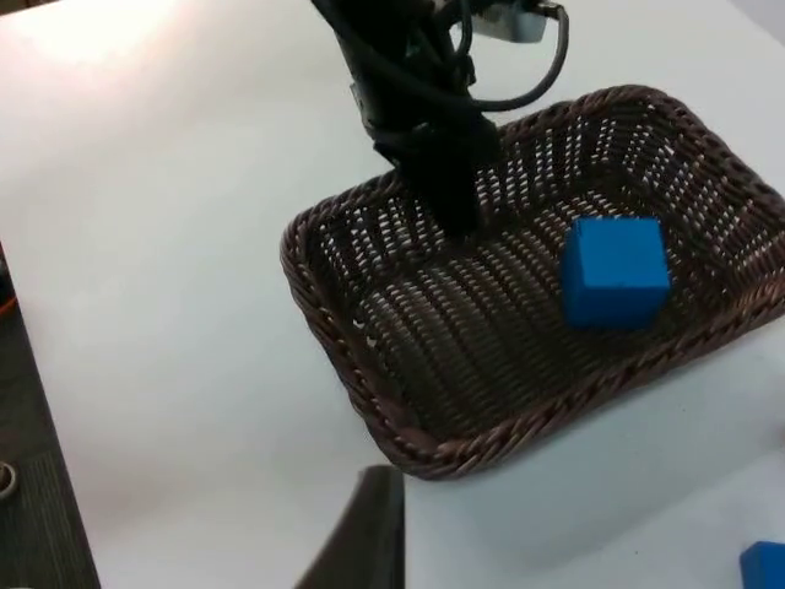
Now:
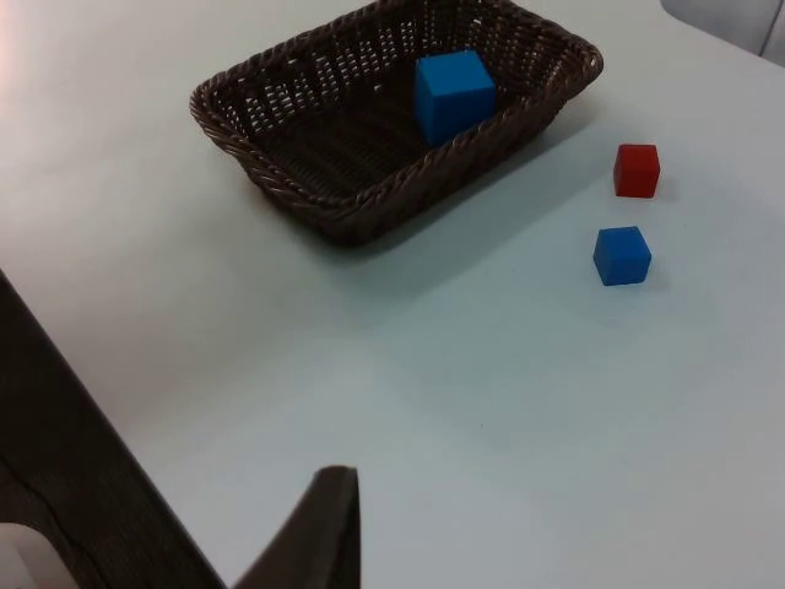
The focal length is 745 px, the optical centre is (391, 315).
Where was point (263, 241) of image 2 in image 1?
[338, 422]
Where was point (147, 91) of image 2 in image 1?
[248, 155]
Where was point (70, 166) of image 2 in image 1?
[140, 256]
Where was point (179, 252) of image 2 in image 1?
[238, 418]
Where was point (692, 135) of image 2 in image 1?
out of view
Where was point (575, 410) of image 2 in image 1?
out of view
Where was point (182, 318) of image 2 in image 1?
[222, 525]
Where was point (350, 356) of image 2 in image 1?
out of view
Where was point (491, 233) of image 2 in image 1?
[623, 474]
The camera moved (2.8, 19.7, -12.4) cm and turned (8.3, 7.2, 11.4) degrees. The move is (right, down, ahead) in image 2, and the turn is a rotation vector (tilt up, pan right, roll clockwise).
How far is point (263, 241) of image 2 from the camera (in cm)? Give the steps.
Match in image 1: (338, 422)
Lens distortion: small
With the camera's turn undone = (338, 422) rotated by (-8.3, -7.2, -11.4) degrees = (274, 556)
Parallax in y = 556 - 241 = 315 px
Pixels from centre = 556 - 315 = 241 px
Depth = (focal length * move down - pixels from centre * move ahead) / parallax = (745 * 19.7 - 241 * (-12.4)) / 315 = (14676.5 - (-2988.4)) / 315 = 17664.9 / 315 = 56.1 cm
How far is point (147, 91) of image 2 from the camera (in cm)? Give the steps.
Match in image 1: (248, 155)
Lens distortion: small
With the camera's turn undone = (248, 155) rotated by (-8.3, -7.2, -11.4) degrees = (133, 302)
Parallax in y = 302 - 91 = 211 px
Pixels from centre = 302 - 315 = -13 px
Depth = (focal length * move down - pixels from centre * move ahead) / parallax = (745 * 19.7 - (-13) * (-12.4)) / 211 = (14676.5 - 161.2) / 211 = 14515.3 / 211 = 68.8 cm
